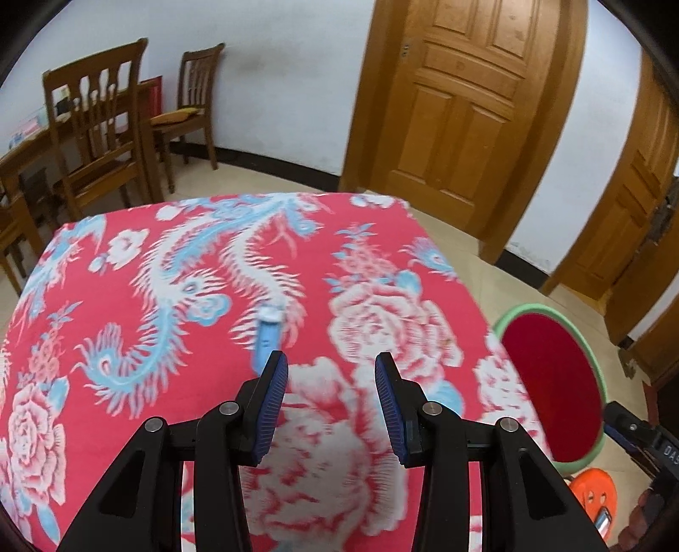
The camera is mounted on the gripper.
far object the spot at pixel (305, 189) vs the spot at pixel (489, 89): spot at pixel (305, 189)
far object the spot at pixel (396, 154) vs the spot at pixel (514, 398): spot at pixel (396, 154)
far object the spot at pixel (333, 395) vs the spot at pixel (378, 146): spot at pixel (378, 146)
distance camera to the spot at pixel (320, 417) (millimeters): 161
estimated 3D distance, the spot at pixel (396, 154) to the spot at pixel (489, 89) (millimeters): 693
